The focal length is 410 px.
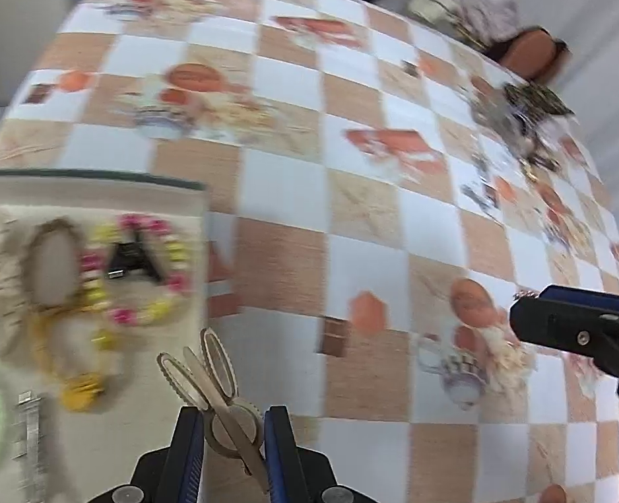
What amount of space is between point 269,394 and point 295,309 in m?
0.058

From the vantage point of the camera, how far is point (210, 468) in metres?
0.198

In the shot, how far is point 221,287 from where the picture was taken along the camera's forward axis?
249 millimetres

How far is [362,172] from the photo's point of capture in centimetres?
33.8

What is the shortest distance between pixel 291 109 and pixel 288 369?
22.3cm

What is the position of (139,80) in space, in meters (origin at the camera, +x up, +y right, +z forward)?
(0.152, -0.137, 0.305)

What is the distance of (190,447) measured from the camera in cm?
8.4

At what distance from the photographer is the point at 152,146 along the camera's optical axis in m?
0.279

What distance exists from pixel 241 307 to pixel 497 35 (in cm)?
100.4

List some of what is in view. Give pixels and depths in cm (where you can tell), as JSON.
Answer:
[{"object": "tan oval bracelet", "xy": [51, 262]}, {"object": "beige hair clip", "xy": [210, 384], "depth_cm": 12.0}, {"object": "silver watch band", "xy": [32, 448]}, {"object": "pink-and-yellow bead bracelet", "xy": [141, 272]}, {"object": "desk", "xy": [394, 232], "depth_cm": 32.0}]

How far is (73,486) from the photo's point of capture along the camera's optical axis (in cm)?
16.0

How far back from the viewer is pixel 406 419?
0.254 meters

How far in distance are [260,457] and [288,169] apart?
23.2cm

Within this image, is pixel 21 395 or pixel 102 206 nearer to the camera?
pixel 21 395

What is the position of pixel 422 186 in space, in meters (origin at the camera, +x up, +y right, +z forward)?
(0.060, 0.104, 0.358)

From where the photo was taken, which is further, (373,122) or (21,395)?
(373,122)

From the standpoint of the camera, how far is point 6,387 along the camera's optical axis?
0.169 metres

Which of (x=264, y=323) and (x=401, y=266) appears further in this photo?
(x=401, y=266)
